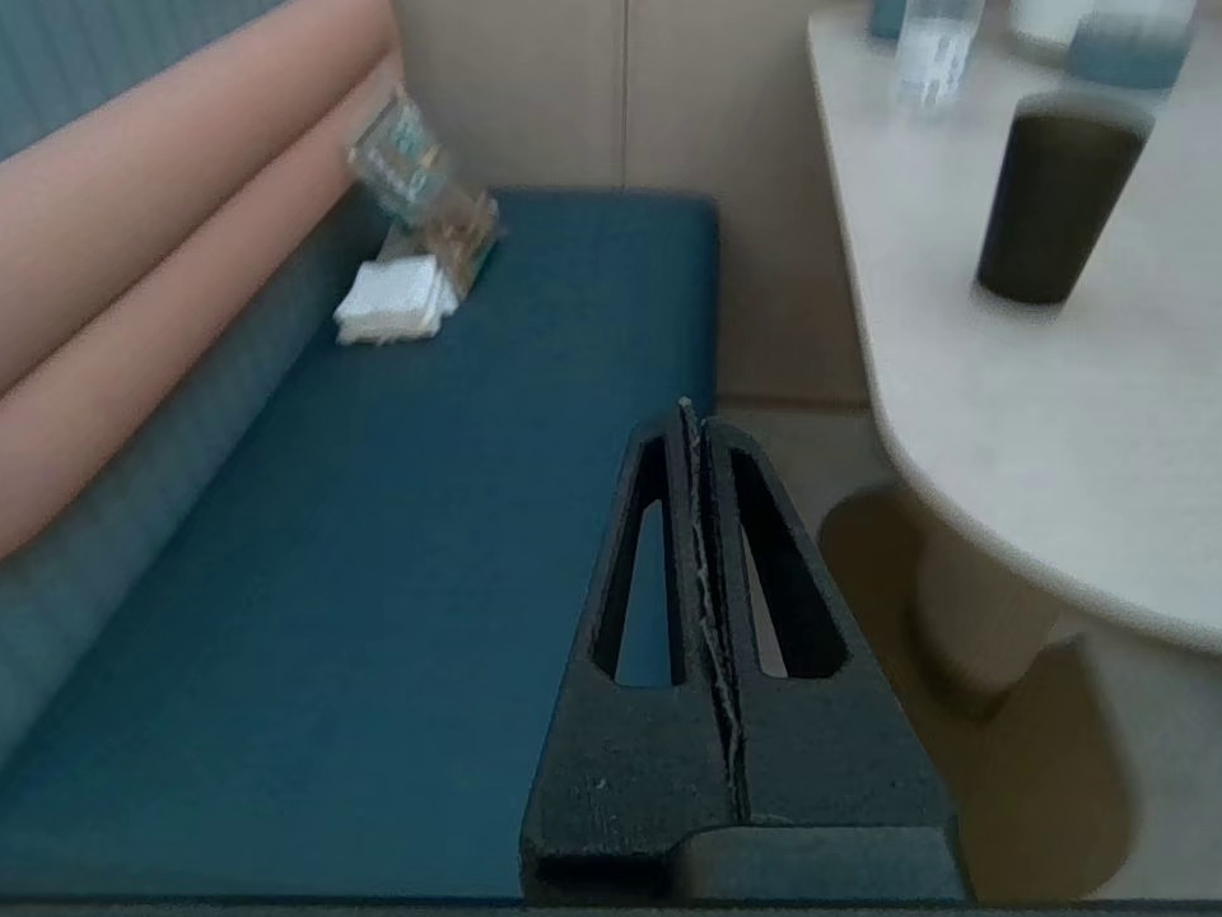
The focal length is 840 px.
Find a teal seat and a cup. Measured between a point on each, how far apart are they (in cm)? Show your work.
Teal seat: pixel (284, 743), depth ≈ 59.9 cm
Cup: pixel (1076, 142), depth ≈ 47.6 cm
Difference in the image plane ≈ 63.2 cm
Depth difference = 59.9 - 47.6 = 12.3 cm
Total distance = √(difference in the image plane² + depth difference²) = √(63.2² + 12.3²) = 64.4 cm
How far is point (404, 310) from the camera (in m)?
1.01
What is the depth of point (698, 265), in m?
1.21
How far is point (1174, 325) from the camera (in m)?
0.53
